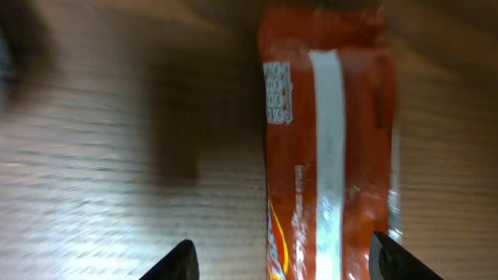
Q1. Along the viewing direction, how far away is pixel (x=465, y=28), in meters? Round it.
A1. 0.13

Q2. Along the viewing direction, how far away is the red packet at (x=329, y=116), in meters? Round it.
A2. 0.11

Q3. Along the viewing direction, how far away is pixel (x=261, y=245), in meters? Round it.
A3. 0.13

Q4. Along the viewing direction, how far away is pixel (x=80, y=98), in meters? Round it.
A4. 0.11

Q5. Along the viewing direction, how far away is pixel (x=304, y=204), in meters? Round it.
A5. 0.11

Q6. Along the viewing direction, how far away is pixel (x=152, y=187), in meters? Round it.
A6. 0.11

